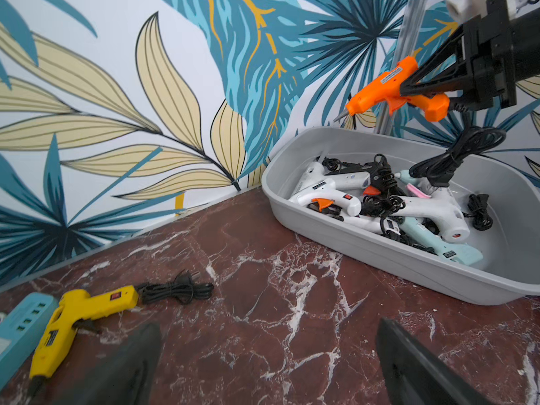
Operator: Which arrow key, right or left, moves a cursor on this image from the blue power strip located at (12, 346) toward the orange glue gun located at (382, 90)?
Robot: right
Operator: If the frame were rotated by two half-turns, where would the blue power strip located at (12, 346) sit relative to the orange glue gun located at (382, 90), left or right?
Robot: left
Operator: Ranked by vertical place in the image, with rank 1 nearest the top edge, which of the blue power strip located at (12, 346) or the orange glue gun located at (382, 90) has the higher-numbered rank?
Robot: the blue power strip
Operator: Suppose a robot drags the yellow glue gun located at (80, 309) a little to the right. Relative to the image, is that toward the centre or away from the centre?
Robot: toward the centre
